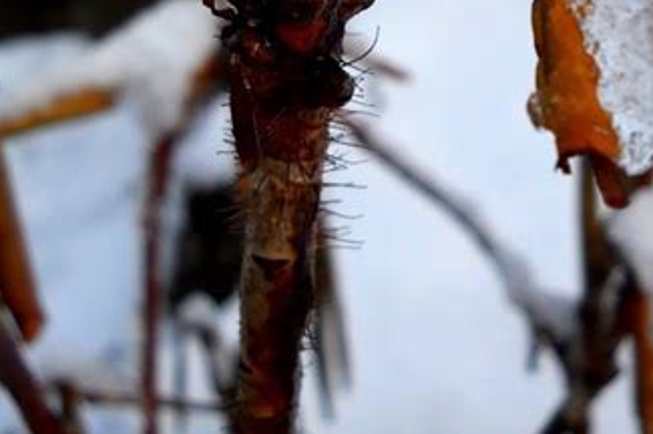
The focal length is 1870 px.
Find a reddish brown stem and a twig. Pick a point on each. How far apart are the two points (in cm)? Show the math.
Reddish brown stem: pixel (153, 324), depth ≈ 39.3 cm
Twig: pixel (477, 234), depth ≈ 44.1 cm
Difference in the image plane ≈ 7.0 cm
Depth difference = 44.1 - 39.3 = 4.8 cm
Straight-line distance = sqrt(difference in the image plane^2 + depth difference^2) = sqrt(7.0^2 + 4.8^2) = 8.5 cm
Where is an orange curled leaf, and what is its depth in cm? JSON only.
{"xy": [565, 69], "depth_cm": 21.3}
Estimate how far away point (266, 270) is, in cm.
25.2
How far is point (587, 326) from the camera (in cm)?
38.7
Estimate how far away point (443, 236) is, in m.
0.550
